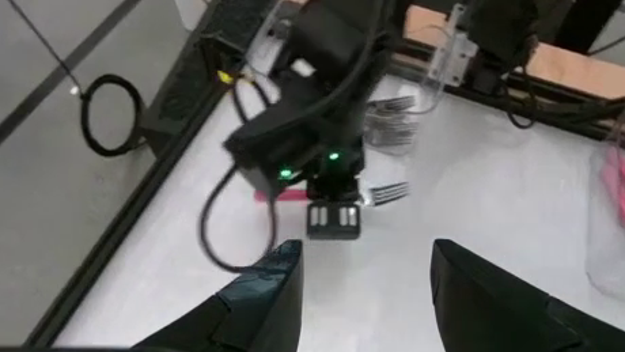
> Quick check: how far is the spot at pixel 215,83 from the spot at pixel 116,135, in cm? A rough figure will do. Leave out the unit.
111
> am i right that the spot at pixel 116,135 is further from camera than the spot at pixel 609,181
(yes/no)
yes
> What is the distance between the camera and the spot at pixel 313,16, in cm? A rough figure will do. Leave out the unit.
32
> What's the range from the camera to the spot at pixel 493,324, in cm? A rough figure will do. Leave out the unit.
7
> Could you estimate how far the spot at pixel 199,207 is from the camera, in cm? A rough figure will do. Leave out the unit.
58
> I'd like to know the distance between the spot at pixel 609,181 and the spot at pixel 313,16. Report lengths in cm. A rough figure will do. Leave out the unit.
52
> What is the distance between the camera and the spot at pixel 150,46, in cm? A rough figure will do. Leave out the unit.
198
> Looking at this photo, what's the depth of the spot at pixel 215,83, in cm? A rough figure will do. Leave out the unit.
68
